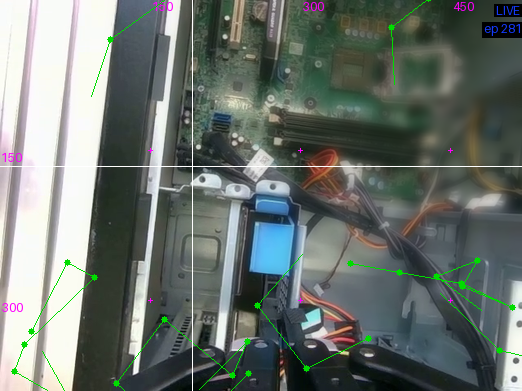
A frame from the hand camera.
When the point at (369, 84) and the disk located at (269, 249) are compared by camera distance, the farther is the point at (369, 84).
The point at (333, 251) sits 0.33 meters from the camera.
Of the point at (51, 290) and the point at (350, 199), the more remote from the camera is the point at (51, 290).
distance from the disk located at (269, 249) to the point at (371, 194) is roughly 0.19 meters
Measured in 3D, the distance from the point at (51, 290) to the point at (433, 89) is 0.42 meters.
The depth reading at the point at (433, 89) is 0.32 meters.
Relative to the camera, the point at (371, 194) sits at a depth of 0.32 meters.
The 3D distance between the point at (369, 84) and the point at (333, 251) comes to 0.17 meters.
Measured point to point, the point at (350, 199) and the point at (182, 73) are 0.18 meters apart.
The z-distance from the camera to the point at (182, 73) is 0.29 meters.
